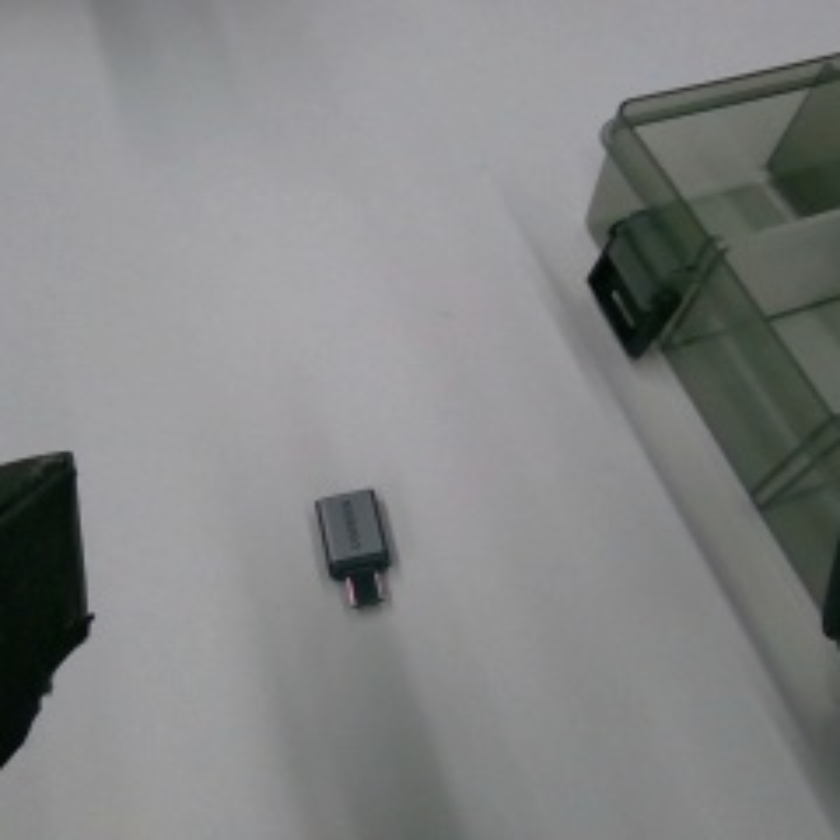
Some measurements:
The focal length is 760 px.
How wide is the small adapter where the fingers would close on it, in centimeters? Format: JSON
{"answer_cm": 1.3}
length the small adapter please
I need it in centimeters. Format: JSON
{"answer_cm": 2.5}
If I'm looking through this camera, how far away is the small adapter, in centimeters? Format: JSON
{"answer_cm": 17.2}
